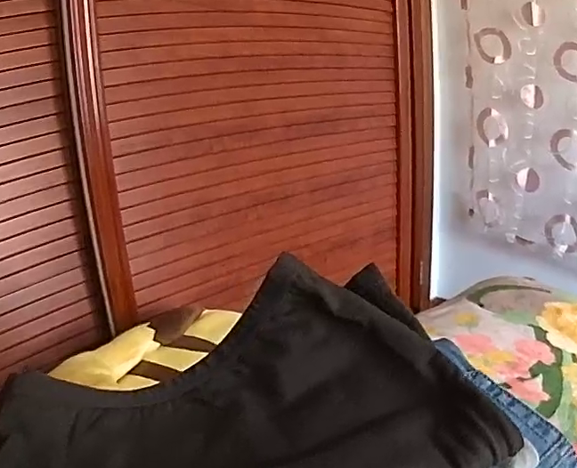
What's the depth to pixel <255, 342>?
28.8 centimeters
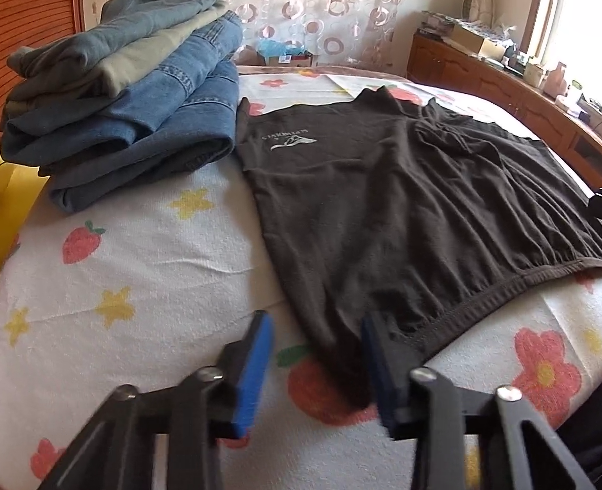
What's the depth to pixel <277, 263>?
14.7 centimeters
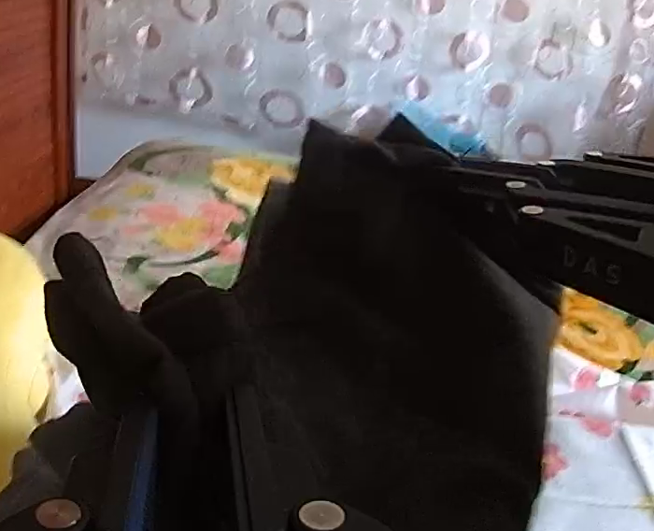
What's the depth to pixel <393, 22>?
176.9 centimeters
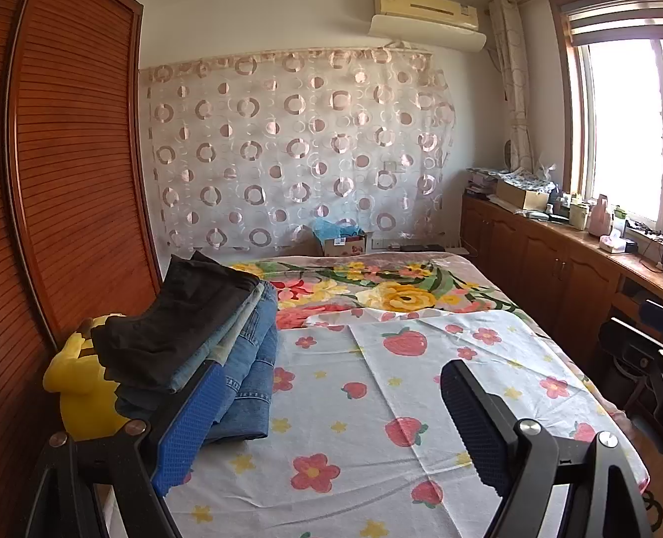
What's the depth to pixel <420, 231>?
219.8 centimeters
